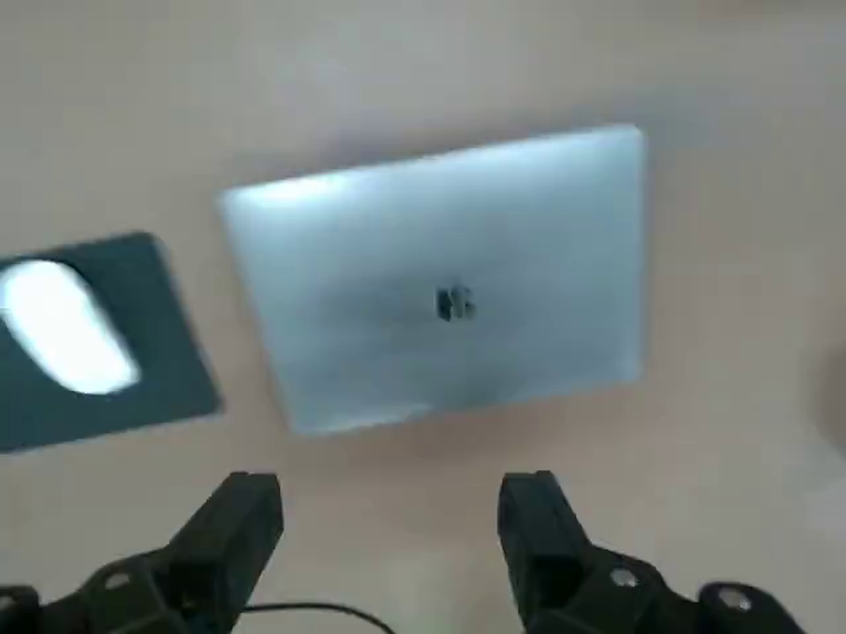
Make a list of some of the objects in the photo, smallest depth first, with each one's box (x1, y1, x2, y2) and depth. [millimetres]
white computer mouse: [0, 260, 141, 395]; 375 mm
black mouse pad: [0, 232, 221, 452]; 391 mm
silver laptop: [222, 125, 646, 435]; 402 mm

